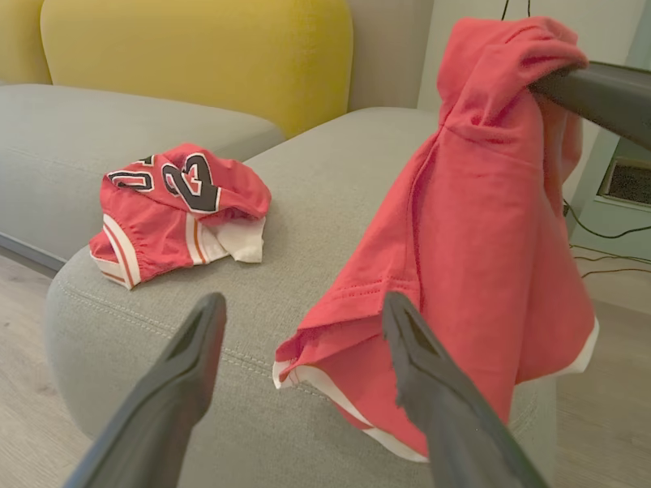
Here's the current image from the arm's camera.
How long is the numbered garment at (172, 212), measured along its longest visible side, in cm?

~18 cm.

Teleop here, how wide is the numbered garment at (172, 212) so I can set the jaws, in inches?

~5 in.

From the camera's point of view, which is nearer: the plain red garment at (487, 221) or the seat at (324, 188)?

The plain red garment.

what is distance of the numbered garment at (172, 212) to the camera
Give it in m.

~0.40 m.

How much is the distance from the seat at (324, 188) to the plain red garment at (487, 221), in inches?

~16 in.

